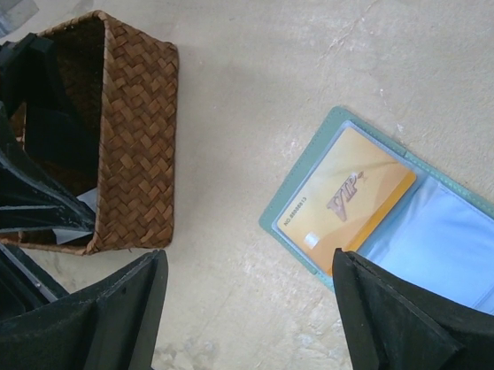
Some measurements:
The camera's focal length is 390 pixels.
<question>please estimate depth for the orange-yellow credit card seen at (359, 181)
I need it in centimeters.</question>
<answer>24.7 centimeters</answer>
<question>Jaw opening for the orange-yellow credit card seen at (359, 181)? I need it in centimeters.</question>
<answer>5.5 centimeters</answer>
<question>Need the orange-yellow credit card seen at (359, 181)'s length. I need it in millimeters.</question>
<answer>85 millimeters</answer>
